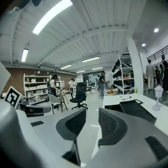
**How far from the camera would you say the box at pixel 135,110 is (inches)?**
around 7.0 inches

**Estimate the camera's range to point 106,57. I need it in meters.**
around 3.494 meters

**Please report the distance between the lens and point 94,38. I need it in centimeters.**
around 174.5 centimeters

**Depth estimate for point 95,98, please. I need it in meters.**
around 3.061 meters

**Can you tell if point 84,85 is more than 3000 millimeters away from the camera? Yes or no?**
no

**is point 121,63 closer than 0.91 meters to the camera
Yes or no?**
no

